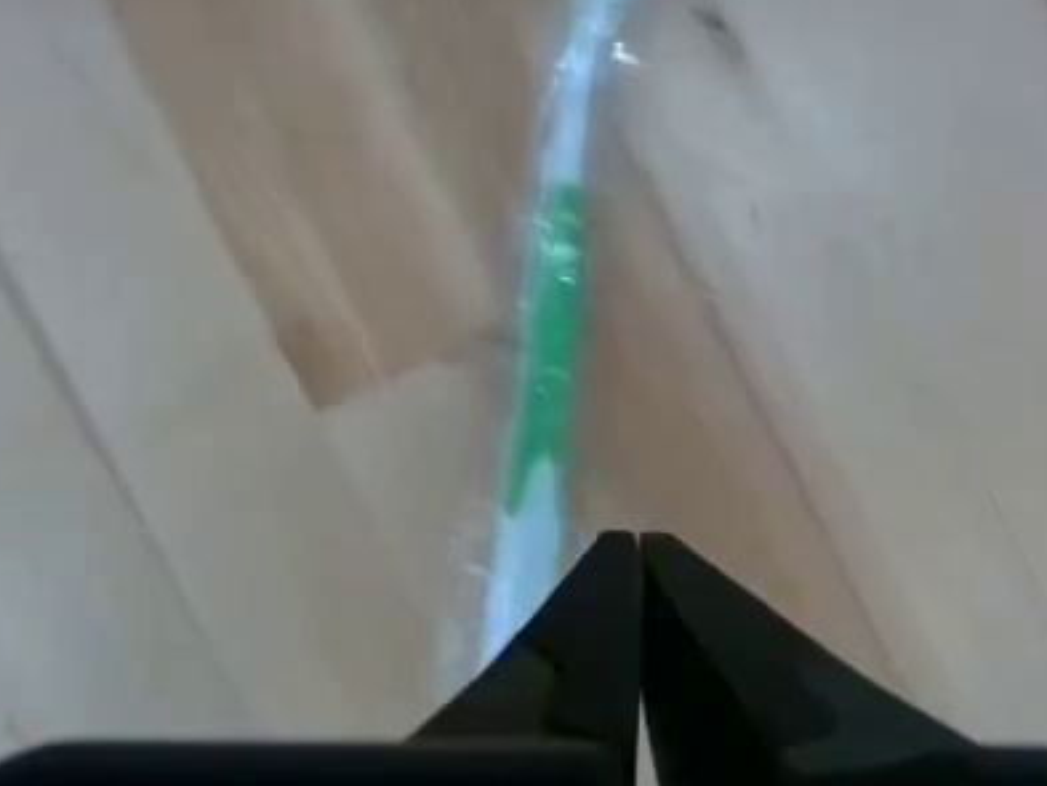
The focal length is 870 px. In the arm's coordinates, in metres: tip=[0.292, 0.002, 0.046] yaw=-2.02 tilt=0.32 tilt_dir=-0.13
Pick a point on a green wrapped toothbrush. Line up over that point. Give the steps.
Green wrapped toothbrush: at (552, 374)
Going straight down, the gripper lands at: (640, 500)
Offset right in the picture ≈ -0.016 m
Offset up in the picture ≈ 0.024 m
Picture right, in the arm's axes = (cos(yaw), sin(yaw)) = (cos(-2.02), sin(-2.02)) = (-0.434, -0.901)
Picture up, in the arm's axes = (-sin(yaw), cos(yaw)) = (0.901, -0.434)
Move = offset right · picture right + offset up · picture up = -0.016 · (-0.434, -0.901) + 0.024 · (0.901, -0.434) = (0.029, 0.004) m
Target = tip + move = (0.292, 0.002) + (0.029, 0.004) = (0.321, 0.006) m
Distance to move = √(0.029² + 0.004²) = 0.029 m
Lined up before the move (within 0.02 m)? 0.029 ≥ 0.02, so no
